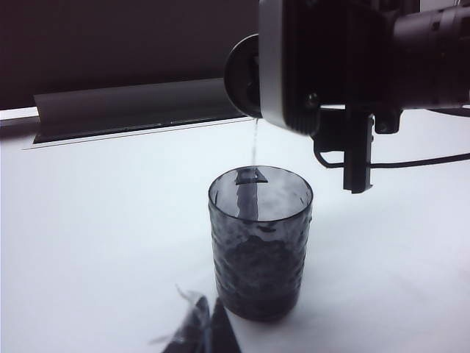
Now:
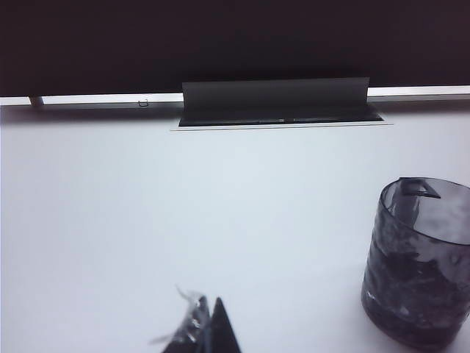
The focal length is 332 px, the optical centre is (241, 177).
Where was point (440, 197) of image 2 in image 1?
[267, 181]
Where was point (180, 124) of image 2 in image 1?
[35, 141]
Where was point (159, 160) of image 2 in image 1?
[8, 185]
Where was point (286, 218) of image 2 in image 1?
[150, 223]
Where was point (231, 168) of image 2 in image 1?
[93, 181]
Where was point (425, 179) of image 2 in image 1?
[254, 167]
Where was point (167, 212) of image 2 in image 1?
[14, 241]
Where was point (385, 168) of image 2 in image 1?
[246, 159]
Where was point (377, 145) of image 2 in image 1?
[241, 139]
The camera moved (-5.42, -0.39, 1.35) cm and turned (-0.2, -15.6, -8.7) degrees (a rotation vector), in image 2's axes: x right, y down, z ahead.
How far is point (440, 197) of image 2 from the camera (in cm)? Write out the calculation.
Same point in image 1: (267, 181)
Lens distortion: small
Corrected for the turn = (267, 181) rotated by (0.2, 15.6, 8.7) degrees = (361, 191)
Parallax in x = 361 - 440 = -79 px
Pixels from centre = 361 - 241 = 120 px
Depth = (focal length * move right - pixels from centre * move ahead) / parallax = (332 * (-5.42) - 120 * 1.35) / (-79) = (-1799.44 - 162) / (-79) = -1961.44 / (-79) = 24.8 cm
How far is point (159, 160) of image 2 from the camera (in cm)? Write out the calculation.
Same point in image 1: (8, 185)
Lens distortion: small
Corrected for the turn = (8, 185) rotated by (0.2, 15.6, 8.7) degrees = (125, 158)
Parallax in x = 125 - 159 = -34 px
Pixels from centre = 125 - 241 = -116 px
Depth = (focal length * move right - pixels from centre * move ahead) / parallax = (332 * (-5.42) - (-116) * 1.35) / (-34) = (-1799.44 - (-156.6)) / (-34) = -1642.84 / (-34) = 48.3 cm
